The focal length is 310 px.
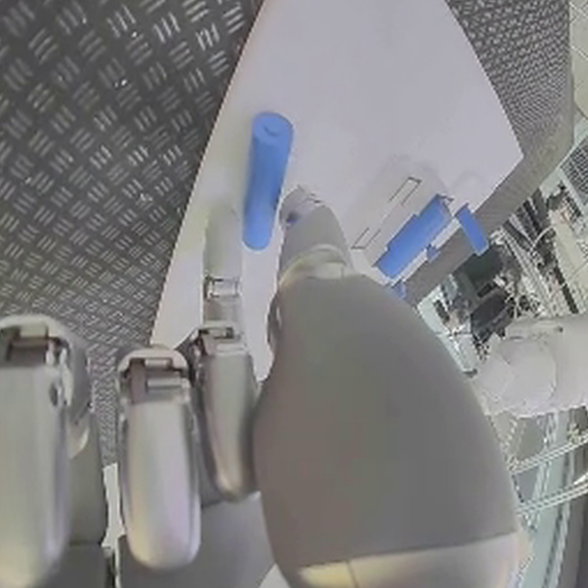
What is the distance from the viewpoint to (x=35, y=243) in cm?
8.6

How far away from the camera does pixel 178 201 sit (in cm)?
11.5

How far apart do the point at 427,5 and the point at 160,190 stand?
0.12 meters

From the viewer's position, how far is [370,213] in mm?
192

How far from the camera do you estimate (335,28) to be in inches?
3.55

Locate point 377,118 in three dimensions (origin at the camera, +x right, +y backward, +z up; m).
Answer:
(0.039, -0.136, 0.066)

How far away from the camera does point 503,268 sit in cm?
147.3

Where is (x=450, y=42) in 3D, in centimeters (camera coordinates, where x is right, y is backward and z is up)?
(7.4, -11.8, 9.4)

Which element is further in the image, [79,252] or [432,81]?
[432,81]

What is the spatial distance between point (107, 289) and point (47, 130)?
72 millimetres

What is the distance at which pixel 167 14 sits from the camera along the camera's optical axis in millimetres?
64

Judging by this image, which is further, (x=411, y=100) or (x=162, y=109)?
(x=411, y=100)

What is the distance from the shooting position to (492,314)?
1.52 metres

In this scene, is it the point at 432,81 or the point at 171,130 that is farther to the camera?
the point at 432,81

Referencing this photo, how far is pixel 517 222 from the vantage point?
0.75 metres

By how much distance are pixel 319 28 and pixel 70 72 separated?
7.5cm

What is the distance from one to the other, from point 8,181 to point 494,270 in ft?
6.11
